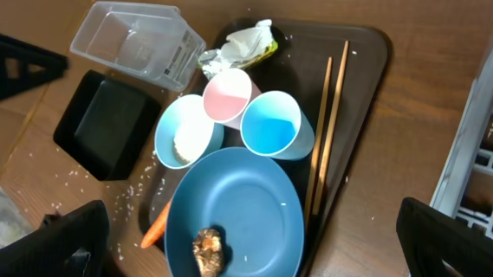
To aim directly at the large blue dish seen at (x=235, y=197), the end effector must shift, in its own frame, down.
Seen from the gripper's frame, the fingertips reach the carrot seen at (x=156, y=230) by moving 14.9 cm left, 25.5 cm down and 24.1 cm forward.
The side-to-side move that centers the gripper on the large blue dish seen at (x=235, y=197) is 2.9 cm left.
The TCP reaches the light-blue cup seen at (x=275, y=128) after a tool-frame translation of 2.6 cm right, 9.3 cm down and 26.1 cm forward.
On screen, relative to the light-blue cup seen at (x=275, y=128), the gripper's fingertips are lower.
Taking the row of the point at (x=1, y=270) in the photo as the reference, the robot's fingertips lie above it.
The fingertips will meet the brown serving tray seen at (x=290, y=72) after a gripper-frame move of 5.2 cm right, 4.1 cm down and 34.8 cm forward.
